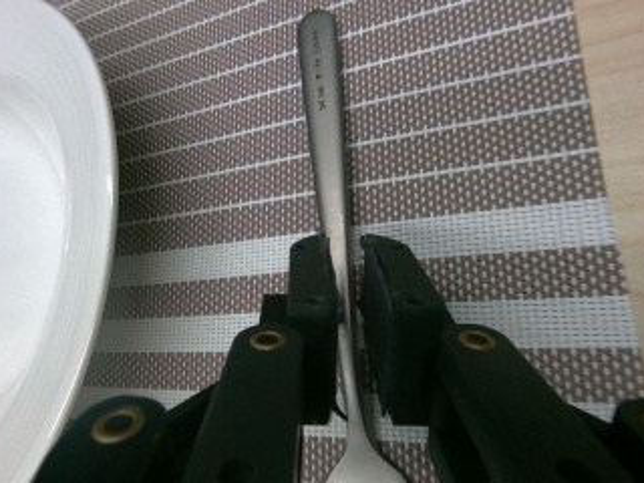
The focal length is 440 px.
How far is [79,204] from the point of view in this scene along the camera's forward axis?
0.126 metres

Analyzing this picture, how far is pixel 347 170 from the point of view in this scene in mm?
129

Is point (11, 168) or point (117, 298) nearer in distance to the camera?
point (117, 298)

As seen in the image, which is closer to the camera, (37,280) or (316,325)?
(316,325)

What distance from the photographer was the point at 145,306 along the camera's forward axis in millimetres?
147

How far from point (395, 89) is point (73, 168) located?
10.0 cm

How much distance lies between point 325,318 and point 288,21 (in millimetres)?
117

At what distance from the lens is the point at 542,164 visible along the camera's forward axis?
11.0 cm

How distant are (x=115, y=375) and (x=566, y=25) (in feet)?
0.560

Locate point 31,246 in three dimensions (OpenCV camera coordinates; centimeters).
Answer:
(-11.2, 0.2, 16.4)

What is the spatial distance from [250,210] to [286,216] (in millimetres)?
13

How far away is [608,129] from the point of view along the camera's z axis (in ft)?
0.350

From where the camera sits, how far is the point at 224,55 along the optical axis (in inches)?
6.20

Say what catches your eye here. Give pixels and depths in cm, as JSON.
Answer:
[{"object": "striped placemat", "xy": [486, 129], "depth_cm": 11.7}, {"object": "metal utensil", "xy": [329, 151], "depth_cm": 12.8}]

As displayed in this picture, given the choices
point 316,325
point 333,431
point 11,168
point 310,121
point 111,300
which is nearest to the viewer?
point 316,325

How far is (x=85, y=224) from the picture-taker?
12.1 cm

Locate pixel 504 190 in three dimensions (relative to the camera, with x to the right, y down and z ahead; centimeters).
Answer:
(4.6, -1.3, 11.2)

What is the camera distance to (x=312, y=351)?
74mm
